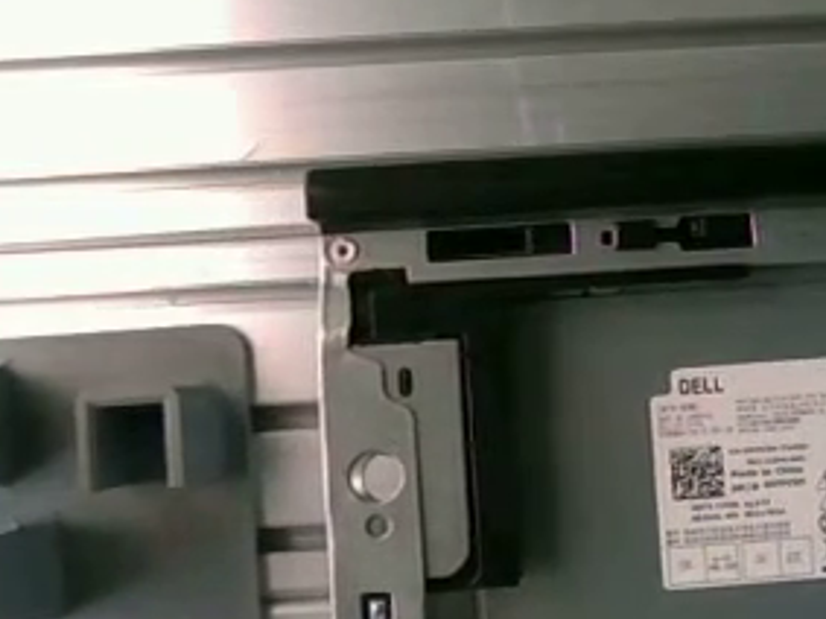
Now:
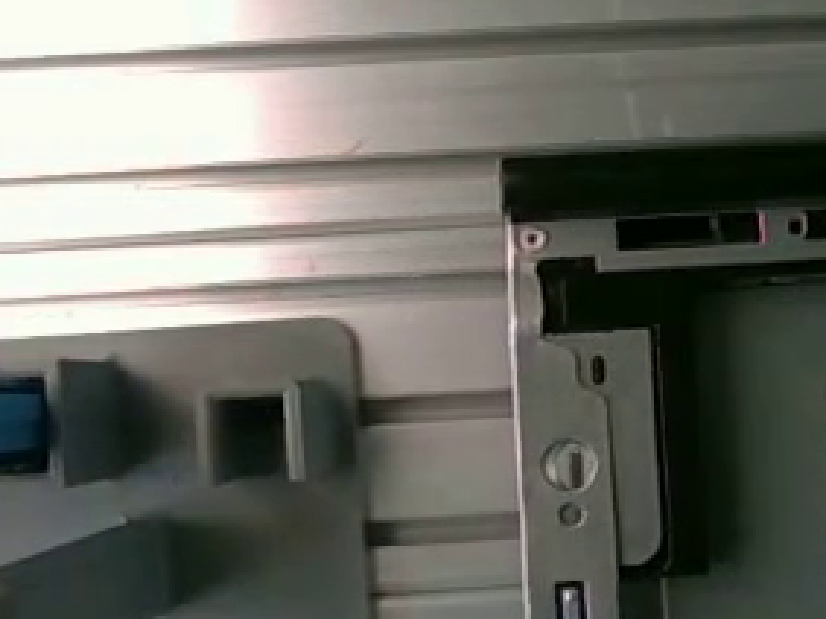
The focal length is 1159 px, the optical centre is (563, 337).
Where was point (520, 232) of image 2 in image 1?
[331, 243]
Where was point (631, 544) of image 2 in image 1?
[438, 556]
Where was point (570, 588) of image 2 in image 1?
[377, 600]
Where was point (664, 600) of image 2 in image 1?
[481, 611]
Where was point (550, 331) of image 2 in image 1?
[357, 343]
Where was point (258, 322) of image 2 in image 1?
[154, 329]
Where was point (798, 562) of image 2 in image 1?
[618, 573]
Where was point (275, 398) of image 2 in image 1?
[156, 405]
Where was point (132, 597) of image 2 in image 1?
[14, 603]
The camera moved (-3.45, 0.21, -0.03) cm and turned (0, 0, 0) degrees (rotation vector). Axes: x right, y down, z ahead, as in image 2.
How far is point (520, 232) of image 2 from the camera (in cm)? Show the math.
In image 1: (331, 243)
Lens distortion: small
Corrected for the turn = (331, 243) rotated by (0, 0, 0) degrees = (331, 243)
Disparity in x = 331 − 520 = -189 px
Pixels from centre = 331 − 563 = -232 px
Depth = (focal length × move right − pixels from centre × move ahead) ÷ disparity = (1159 × (-3.45) − (-232) × (-0.03)) ÷ (-189) = (-3998.55 − 6.96) ÷ (-189) = -4005.51 ÷ (-189) = 21.2 cm
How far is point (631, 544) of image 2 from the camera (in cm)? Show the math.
In image 1: (438, 556)
Lens distortion: small
Corrected for the turn = (438, 556) rotated by (0, 0, 0) degrees = (438, 556)
Disparity in x = 438 − 631 = -193 px
Pixels from centre = 438 − 563 = -125 px
Depth = (focal length × move right − pixels from centre × move ahead) ÷ disparity = (1159 × (-3.45) − (-125) × (-0.03)) ÷ (-193) = (-3998.55 − 3.75) ÷ (-193) = -4002.3 ÷ (-193) = 20.7 cm
